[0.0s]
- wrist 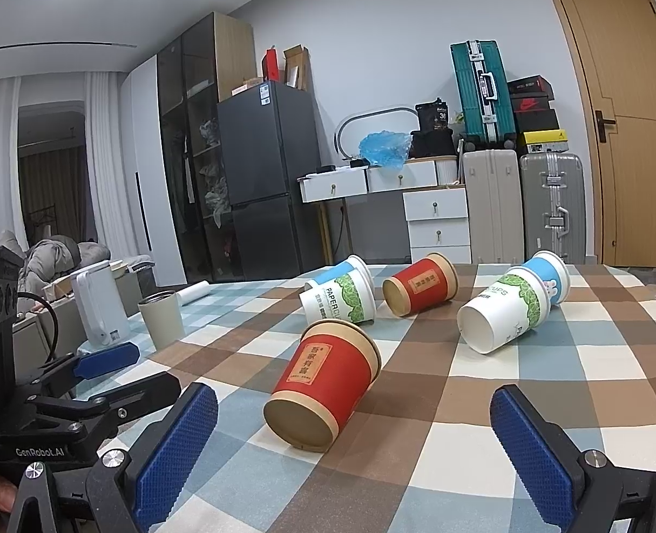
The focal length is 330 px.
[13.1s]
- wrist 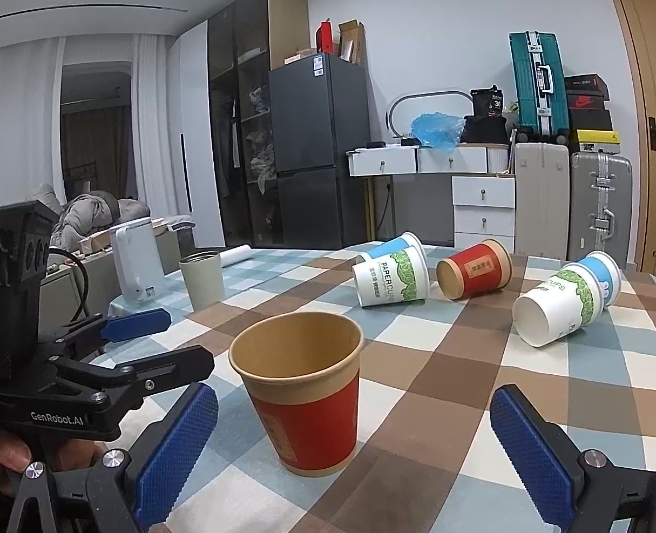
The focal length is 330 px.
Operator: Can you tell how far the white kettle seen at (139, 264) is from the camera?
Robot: roughly 0.81 metres
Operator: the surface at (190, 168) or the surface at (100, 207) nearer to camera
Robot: the surface at (100, 207)
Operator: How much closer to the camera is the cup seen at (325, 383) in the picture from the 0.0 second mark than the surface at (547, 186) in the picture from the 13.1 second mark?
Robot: 1.16 metres
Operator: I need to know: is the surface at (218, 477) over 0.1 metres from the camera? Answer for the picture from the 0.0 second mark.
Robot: yes
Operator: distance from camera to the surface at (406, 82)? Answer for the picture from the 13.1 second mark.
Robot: roughly 2.11 metres
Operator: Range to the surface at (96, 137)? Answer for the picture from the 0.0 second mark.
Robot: roughly 2.62 metres
